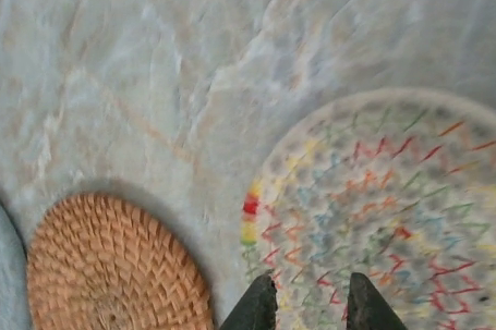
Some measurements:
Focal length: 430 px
Prompt: left or right: which way should the round wicker coaster at pixel (119,295) move to be centred horizontally in the shot?
Response: Right.

Prompt: Relative to the round wicker coaster at pixel (119,295), is the multicolour coaster at pixel (412,188) on the left or the right in the image?
Response: Right.

Prompt: Assuming the round wicker coaster at pixel (119,295) stays put, should the multicolour coaster at pixel (412,188) be carried down or up in the picture to reach it?
Response: Down.

